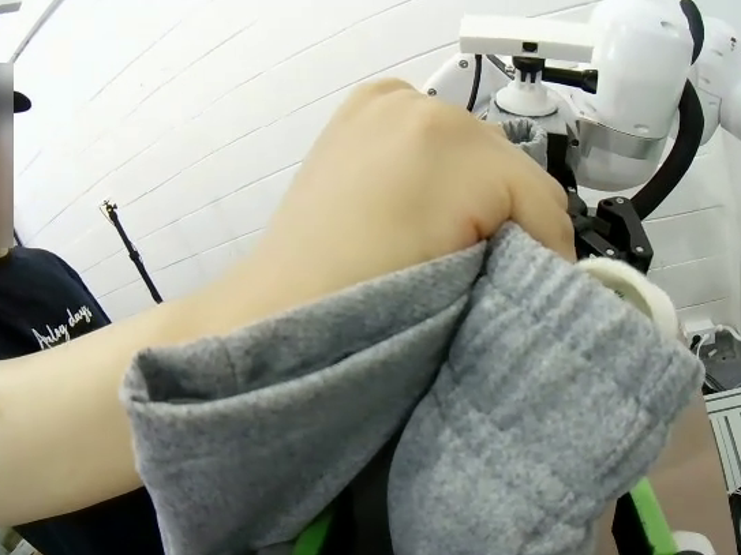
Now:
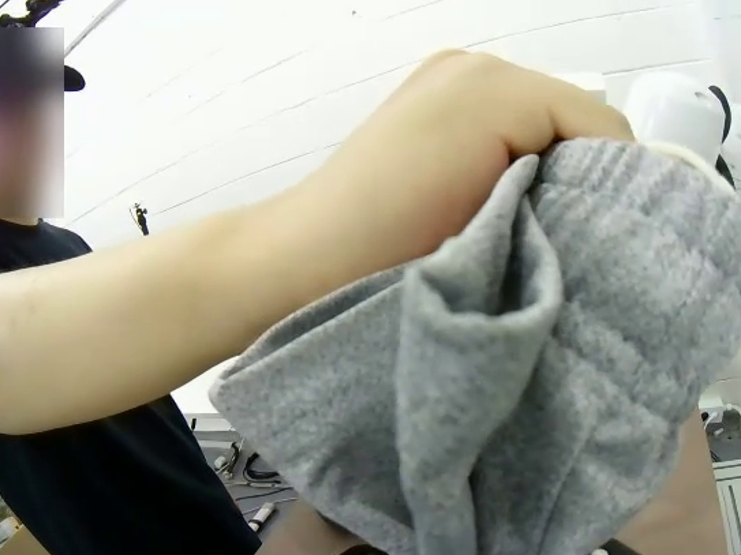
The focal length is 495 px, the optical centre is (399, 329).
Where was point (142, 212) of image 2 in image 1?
[112, 207]
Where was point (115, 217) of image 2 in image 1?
[84, 218]
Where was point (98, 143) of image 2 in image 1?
[59, 146]
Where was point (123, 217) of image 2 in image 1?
[93, 217]
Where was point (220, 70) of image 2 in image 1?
[170, 54]
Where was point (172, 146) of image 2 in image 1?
[133, 137]
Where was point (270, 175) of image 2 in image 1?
[235, 150]
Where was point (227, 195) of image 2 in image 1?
[194, 177]
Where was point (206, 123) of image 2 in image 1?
[164, 109]
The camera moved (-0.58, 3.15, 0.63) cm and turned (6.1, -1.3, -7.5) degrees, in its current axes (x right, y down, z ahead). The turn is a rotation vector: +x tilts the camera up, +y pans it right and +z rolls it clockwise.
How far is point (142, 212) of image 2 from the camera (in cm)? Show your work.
In image 1: (112, 207)
Lens distortion: too large to triangulate
Depth ≈ 179.5 cm
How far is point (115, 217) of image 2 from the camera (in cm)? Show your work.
In image 1: (84, 218)
Lens distortion: too large to triangulate
Depth ≈ 235.2 cm
